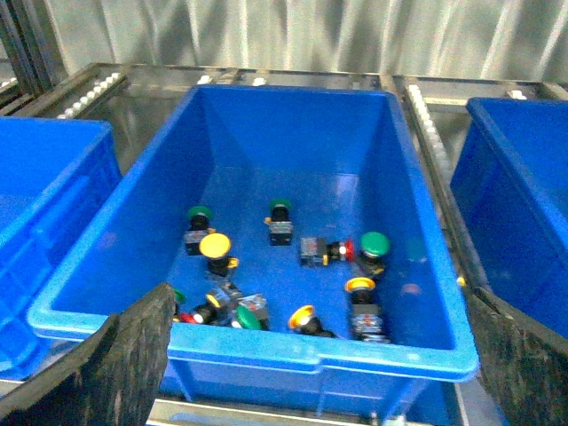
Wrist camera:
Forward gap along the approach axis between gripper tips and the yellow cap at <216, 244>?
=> Looks like 33.1cm.
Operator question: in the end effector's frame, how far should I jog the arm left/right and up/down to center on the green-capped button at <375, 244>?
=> The gripper should go 11.5cm right and 20.0cm down.
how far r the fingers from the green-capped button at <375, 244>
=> My estimate: 39.3cm.
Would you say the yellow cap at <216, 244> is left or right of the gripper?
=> The yellow cap at <216, 244>? left.
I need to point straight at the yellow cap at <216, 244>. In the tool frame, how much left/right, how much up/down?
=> You'd move 10.3cm left and 20.9cm down.
